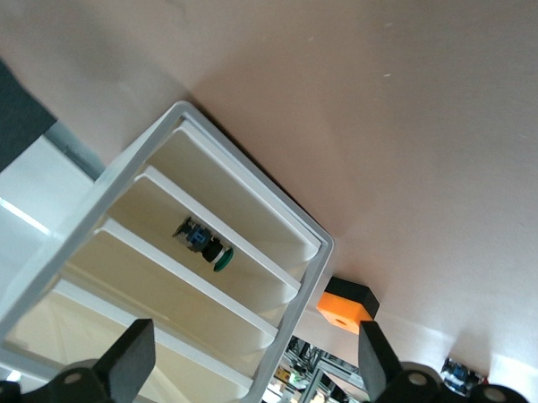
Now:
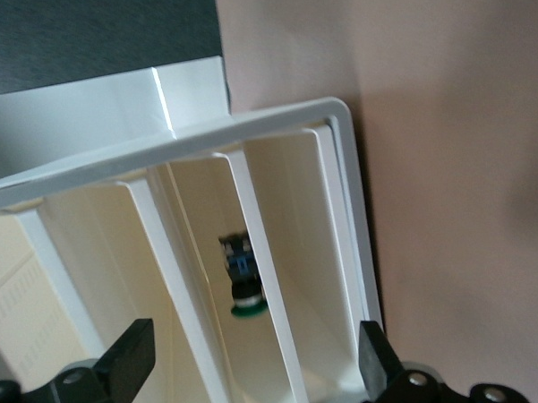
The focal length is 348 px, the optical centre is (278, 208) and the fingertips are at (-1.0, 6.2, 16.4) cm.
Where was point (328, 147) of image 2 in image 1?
[194, 131]
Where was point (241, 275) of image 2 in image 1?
[203, 243]
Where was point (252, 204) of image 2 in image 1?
[178, 191]
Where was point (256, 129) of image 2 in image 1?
[146, 151]
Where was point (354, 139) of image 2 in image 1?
[204, 117]
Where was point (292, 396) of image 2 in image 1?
[287, 287]
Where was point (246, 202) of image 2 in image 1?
[174, 192]
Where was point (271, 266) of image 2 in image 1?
[219, 221]
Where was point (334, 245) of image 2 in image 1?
[246, 188]
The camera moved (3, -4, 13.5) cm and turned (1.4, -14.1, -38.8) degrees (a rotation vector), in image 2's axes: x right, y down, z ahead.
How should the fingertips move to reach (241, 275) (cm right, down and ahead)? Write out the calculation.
Same point in image 1: (203, 243)
Lens distortion: small
Without the rotation = (203, 243) rotated by (-1.4, 14.1, 38.8) degrees = (276, 224)
Disparity in y = 224 − 275 = -51 px
Pixels from centre = 224 − 208 = 16 px
Depth = (focal length × move down − pixels from centre × move ahead) / disparity = (348 × (-4) − 16 × 13.5) / (-51) = (-1392 − 216) / (-51) = -1608 / (-51) = 31.5 cm
Right of the camera = (x − centre x) × depth / focal length = (241 − 278) × 31.5 / 348 = -3.3 cm
Down from the camera = (y − centre y) × depth / focal length = (275 − 208) × 31.5 / 348 = 6.1 cm
From the fingertips = (right, down, depth) − fingertips = (-3.3, 6.1, 31.5) − (-1.0, 6.2, 16.4) = (-2.3, -0.1, 15.1) cm
Would the fingertips close on that exact spot? no
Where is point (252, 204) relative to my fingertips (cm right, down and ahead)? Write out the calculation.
Same point in image 1: (178, 191)
Lens distortion: small
Without the rotation = (178, 191) rotated by (-1.4, 14.1, 38.8) degrees = (289, 170)
Disparity in x = 289 − 252 = 37 px
Pixels from centre = 289 − 278 = 11 px
Depth = (focal length × move right − pixels from centre × move ahead) / disparity = (348 × 3 − 11 × 13.5) / 37 = (1044 − 148.5) / 37 = 895.5 / 37 = 24.2 cm
Right of the camera = (x − centre x) × depth / focal length = (252 − 278) × 24.2 / 348 = -1.8 cm
Down from the camera = (y − centre y) × depth / focal length = (204 − 208) × 24.2 / 348 = -0.3 cm
From the fingertips = (right, down, depth) − fingertips = (-1.8, -0.3, 24.2) − (-1.0, 6.2, 16.4) = (-0.8, -6.5, 7.8) cm
Would the fingertips close on that exact spot? no
